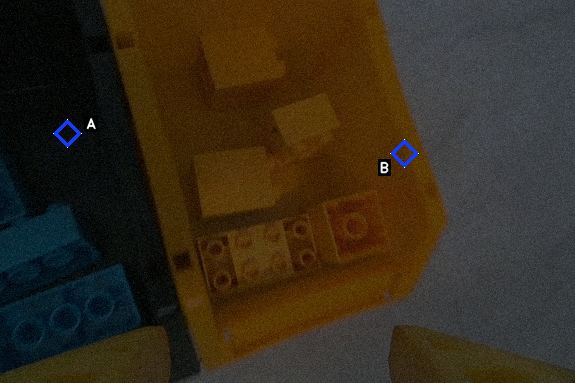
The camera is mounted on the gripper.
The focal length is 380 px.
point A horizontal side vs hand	left
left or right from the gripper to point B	right
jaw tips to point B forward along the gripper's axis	10.1 cm
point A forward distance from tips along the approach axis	13.7 cm
